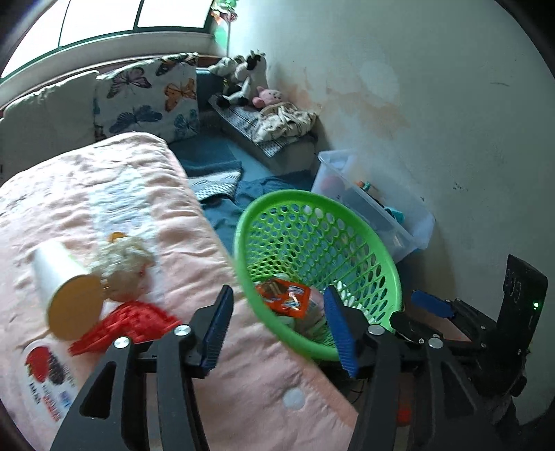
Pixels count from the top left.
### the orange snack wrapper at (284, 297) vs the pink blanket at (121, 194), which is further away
orange snack wrapper

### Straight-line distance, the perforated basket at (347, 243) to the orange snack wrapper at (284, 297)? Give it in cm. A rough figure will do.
16

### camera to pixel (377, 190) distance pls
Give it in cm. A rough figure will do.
83

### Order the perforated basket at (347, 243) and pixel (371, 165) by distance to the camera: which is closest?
perforated basket at (347, 243)

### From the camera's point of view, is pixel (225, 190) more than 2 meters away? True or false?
false

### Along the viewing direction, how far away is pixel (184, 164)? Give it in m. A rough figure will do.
0.83

